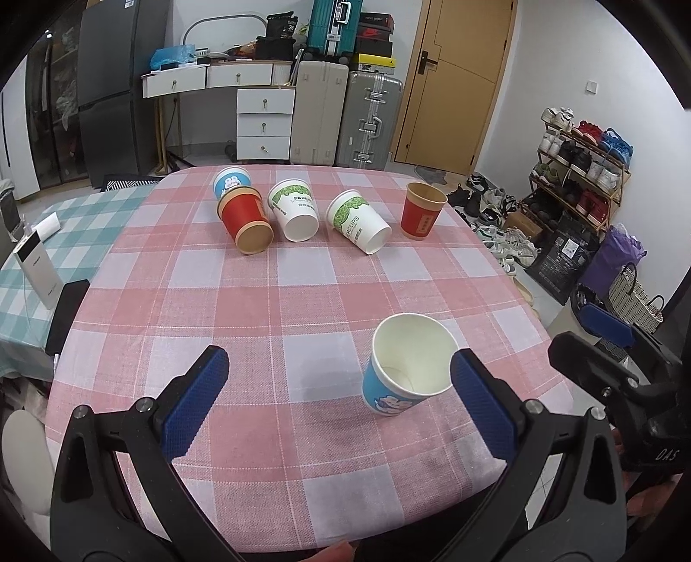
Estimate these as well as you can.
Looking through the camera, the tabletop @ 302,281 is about 34 centimeters away.
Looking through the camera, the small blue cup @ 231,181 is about 39 centimeters away.
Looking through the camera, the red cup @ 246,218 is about 33 centimeters away.
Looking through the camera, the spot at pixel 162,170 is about 153 centimeters away.
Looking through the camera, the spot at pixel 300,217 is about 37 centimeters away.
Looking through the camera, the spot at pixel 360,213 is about 38 centimeters away.
